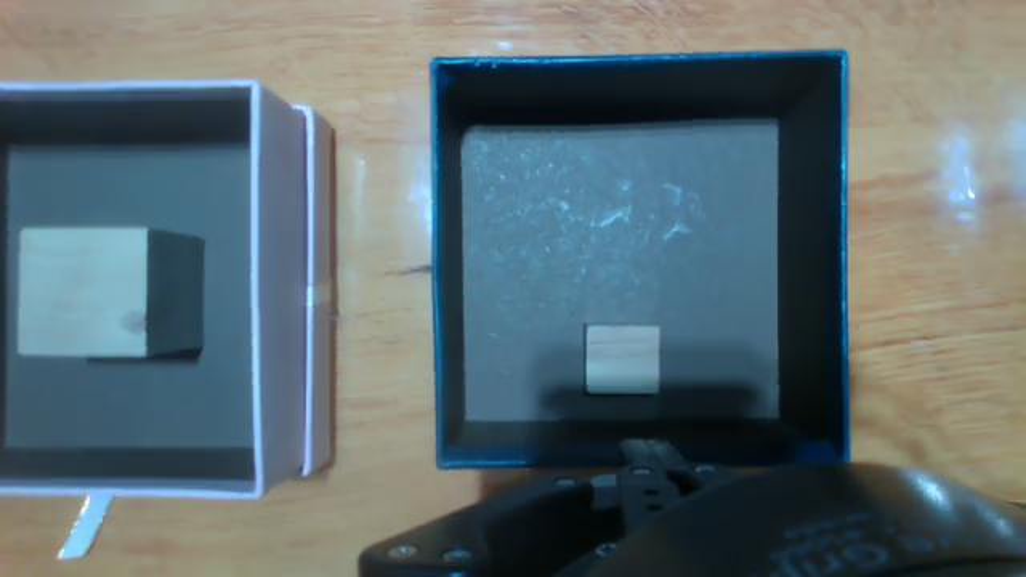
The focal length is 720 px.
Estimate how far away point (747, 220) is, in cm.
32.5
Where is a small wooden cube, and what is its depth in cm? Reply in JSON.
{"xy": [619, 359], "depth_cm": 29.5}
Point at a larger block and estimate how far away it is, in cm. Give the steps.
Pixel: (106, 289)
Endpoints: (109, 358), (111, 227)
Size in the image = √((111 - 109)² + (358 - 227)²) = 131 px
True size ≈ 5.0 cm
Depth = focal length · true size / size in the image = 720 · 5.0 / 131 = 27.5 cm
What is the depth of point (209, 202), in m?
0.327
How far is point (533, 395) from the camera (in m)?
0.328
